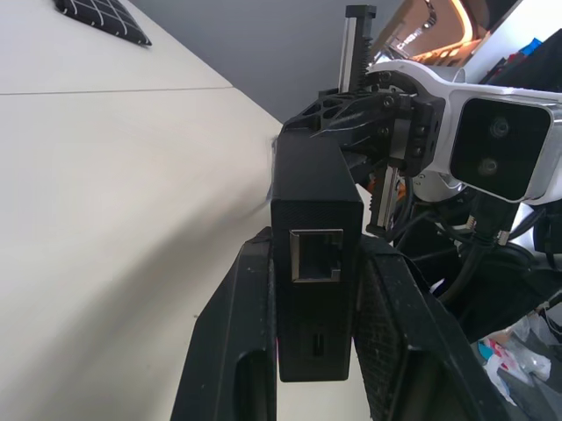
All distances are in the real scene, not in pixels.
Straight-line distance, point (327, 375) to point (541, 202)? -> around 12.1 cm
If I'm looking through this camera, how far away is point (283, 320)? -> around 8.5 cm
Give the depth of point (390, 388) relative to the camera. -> around 6.3 cm
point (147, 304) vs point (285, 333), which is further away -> point (147, 304)
